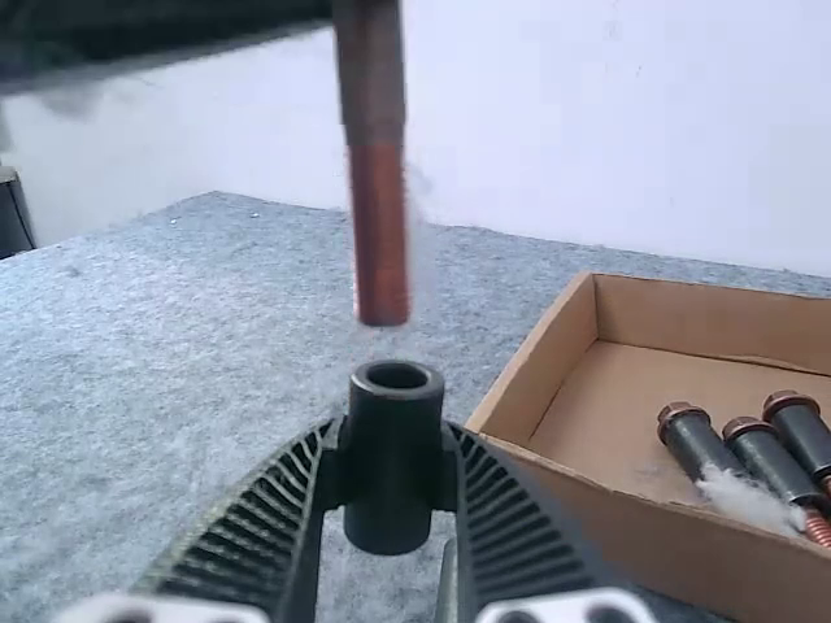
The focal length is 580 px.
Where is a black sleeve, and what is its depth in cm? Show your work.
Location: (394, 449)
Endpoints: (389, 555), (392, 360)
Size in pixels = sqrt((392 - 389)**2 + (555 - 360)**2) = 195 px
Physical size ~ 3.9 cm
Distance = focal length * physical size / size in pixels = 580 * 3.9 / 195 = 11.6 cm
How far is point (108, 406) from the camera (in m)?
0.306
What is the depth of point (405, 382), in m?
0.122
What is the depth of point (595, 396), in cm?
27.8
